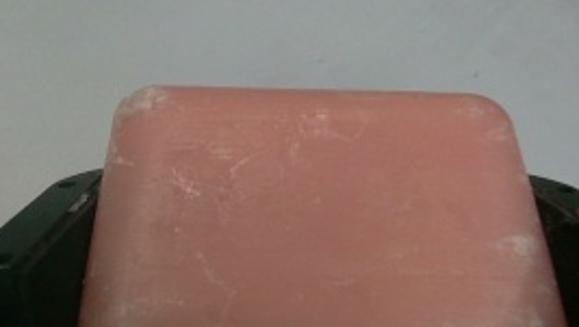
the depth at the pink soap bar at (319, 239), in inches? 2.9 inches.
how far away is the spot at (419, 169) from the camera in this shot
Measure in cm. 8.0 centimeters.
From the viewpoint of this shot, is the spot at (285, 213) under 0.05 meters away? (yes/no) No.
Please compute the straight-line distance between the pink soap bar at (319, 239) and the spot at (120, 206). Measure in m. 0.032 meters.
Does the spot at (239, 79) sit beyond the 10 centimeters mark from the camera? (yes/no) Yes.
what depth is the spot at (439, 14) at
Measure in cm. 19.5 centimeters.
